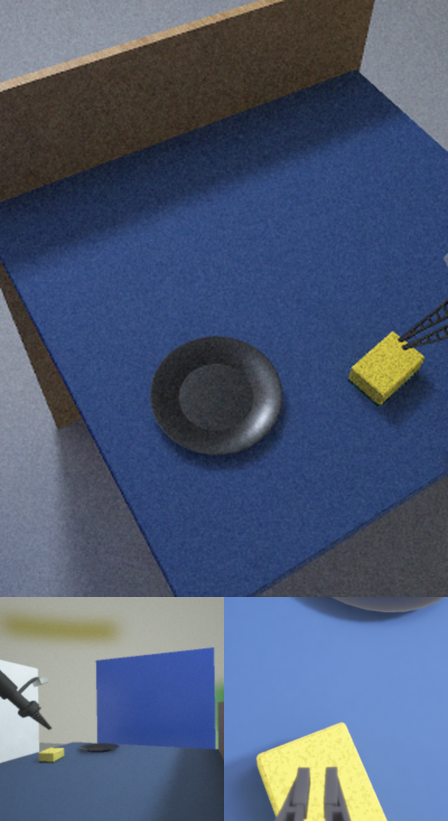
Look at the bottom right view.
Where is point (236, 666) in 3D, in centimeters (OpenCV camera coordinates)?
(-7.4, -3.2, 29.6)

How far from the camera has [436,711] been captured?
1.032ft

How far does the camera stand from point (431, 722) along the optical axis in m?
0.311

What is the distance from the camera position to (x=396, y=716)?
307 mm

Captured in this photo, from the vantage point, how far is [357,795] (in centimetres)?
24.8

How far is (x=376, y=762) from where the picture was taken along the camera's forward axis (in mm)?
295

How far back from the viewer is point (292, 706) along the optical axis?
29.5cm

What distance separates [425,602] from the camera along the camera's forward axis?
322 mm

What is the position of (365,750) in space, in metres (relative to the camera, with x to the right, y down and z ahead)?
(0.022, 0.030, 0.296)

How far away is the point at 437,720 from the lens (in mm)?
312

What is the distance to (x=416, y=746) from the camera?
0.304 meters
